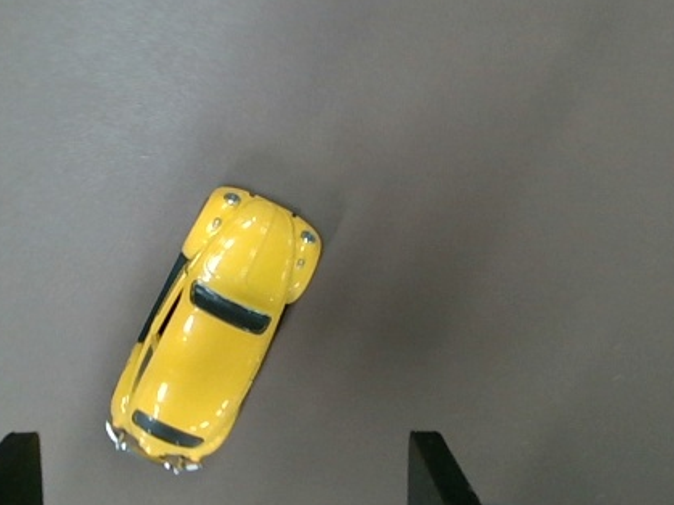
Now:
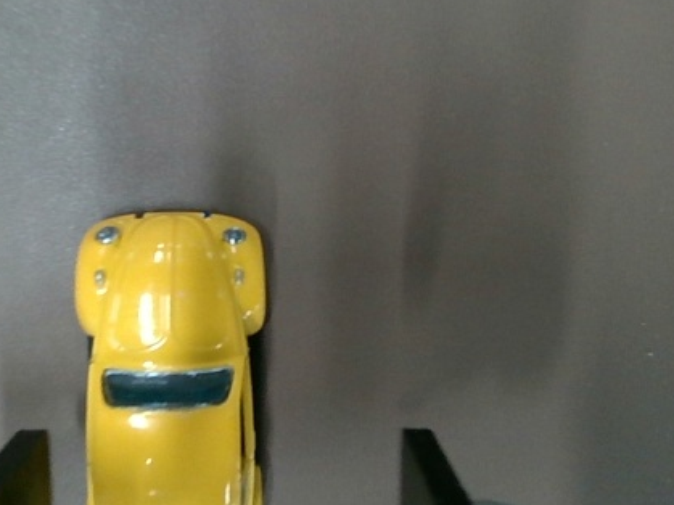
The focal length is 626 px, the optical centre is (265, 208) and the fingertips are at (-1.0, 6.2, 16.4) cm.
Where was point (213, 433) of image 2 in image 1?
[242, 351]
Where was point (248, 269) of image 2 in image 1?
[307, 262]
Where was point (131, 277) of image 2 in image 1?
[236, 232]
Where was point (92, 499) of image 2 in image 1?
[143, 354]
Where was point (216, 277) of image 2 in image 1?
[287, 257]
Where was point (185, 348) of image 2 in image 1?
[249, 291]
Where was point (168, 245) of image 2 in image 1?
[267, 223]
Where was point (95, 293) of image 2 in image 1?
[209, 231]
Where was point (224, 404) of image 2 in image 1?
[258, 336]
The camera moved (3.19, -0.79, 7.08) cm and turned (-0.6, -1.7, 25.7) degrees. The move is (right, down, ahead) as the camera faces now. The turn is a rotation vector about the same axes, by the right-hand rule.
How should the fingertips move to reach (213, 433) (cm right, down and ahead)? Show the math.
In image 1: (242, 351)
Lens distortion: small
Corrected for the turn = (242, 351) rotated by (0.6, 1.7, -25.7) degrees = (323, 336)
Parallax in x = 323 − 213 = 110 px
Pixels from centre = 323 − 265 = 58 px
Depth = (focal length × move right − pixels from centre × move ahead) ÷ parallax = (626 × 3.19 − 58 × 7.08) ÷ 110 = (1996.94 − 410.64) ÷ 110 = 1586.3 ÷ 110 = 14.4 cm
Right of the camera = (x − centre x) × depth ÷ focal length = (213 − 265) × 14.4 ÷ 626 = -1.2 cm
Down from the camera = (y − centre y) × depth ÷ focal length = (433 − 208) × 14.4 ÷ 626 = 5.2 cm
From the fingertips = (right, down, depth) − fingertips = (-1.2, 5.2, 14.4) − (-1.0, 6.2, 16.4) = (-0.2, -1.0, -2.0) cm
Is that point where the fingertips would close? maybe
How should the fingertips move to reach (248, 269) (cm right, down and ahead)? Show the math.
In image 1: (307, 262)
Lens distortion: small
Corrected for the turn = (307, 262) rotated by (0.6, 1.7, -25.7) degrees = (343, 228)
Parallax in x = 343 − 248 = 95 px
Pixels from centre = 343 − 265 = 78 px
Depth = (focal length × move right − pixels from centre × move ahead) ÷ parallax = (626 × 3.19 − 78 × 7.08) ÷ 95 = (1996.94 − 552.24) ÷ 95 = 1444.7 ÷ 95 = 15.2 cm
Right of the camera = (x − centre x) × depth ÷ focal length = (248 − 265) × 15.2 ÷ 626 = -0.4 cm
Down from the camera = (y − centre y) × depth ÷ focal length = (269 − 208) × 15.2 ÷ 626 = 1.5 cm
From the fingertips = (right, down, depth) − fingertips = (-0.4, 1.5, 15.2) − (-1.0, 6.2, 16.4) = (0.6, -4.7, -1.2) cm
Is that point where the fingertips would close? no
